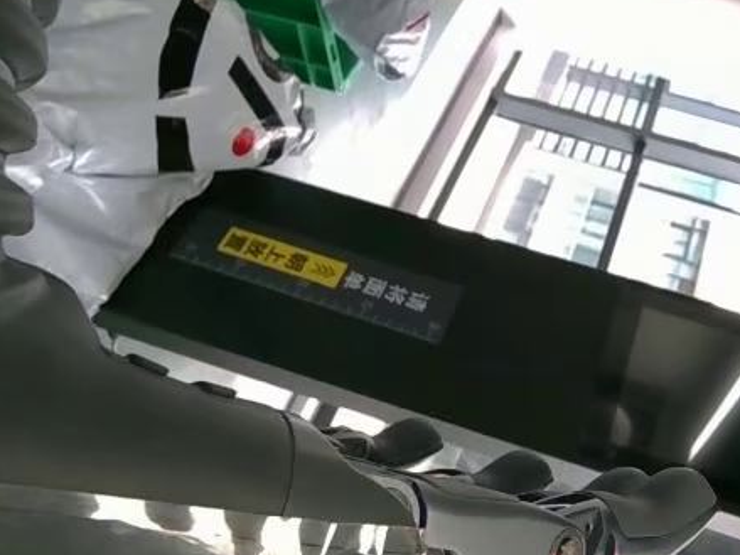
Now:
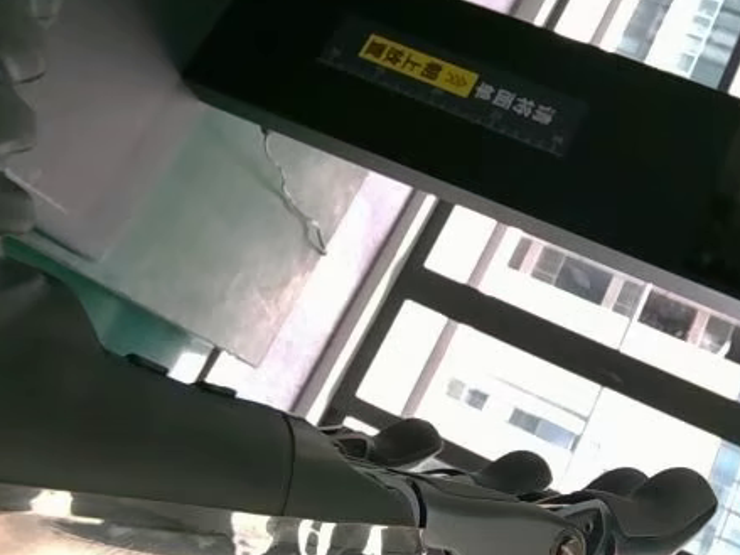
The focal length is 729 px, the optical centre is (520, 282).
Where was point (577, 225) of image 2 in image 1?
[462, 417]
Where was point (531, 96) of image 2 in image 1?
[404, 284]
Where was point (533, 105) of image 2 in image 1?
[406, 292]
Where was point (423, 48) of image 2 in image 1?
[288, 239]
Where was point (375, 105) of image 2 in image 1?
[234, 299]
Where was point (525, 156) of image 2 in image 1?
[398, 345]
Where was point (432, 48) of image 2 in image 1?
[297, 239]
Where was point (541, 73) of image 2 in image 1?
[415, 260]
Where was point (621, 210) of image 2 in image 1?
[504, 395]
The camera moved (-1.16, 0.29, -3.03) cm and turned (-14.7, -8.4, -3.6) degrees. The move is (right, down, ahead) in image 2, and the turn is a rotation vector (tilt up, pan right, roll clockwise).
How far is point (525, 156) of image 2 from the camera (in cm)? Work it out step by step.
Same point in image 1: (398, 345)
Lens distortion: small
Corrected for the turn = (398, 345) rotated by (14.7, 8.4, 3.6) degrees = (508, 152)
Disparity in x = 508 - 525 = -17 px
Pixels from centre = 508 - 520 = -12 px
Depth = (focal length × move right - pixels from centre × move ahead) / disparity = (729 × (-1.16) - (-12) × (-3.03)) / (-17) = (-845.64 - 36.36) / (-17) = -882 / (-17) = 51.9 cm
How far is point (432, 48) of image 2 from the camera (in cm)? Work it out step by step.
Same point in image 1: (297, 239)
Lens distortion: small
Corrected for the turn = (297, 239) rotated by (14.7, 8.4, 3.6) degrees = (411, 38)
Disparity in x = 411 - 432 = -21 px
Pixels from centre = 411 - 520 = -109 px
Depth = (focal length × move right - pixels from centre × move ahead) / disparity = (729 × (-1.16) - (-109) × (-3.03)) / (-21) = (-845.64 - 330.27) / (-21) = -1175.91 / (-21) = 56.0 cm
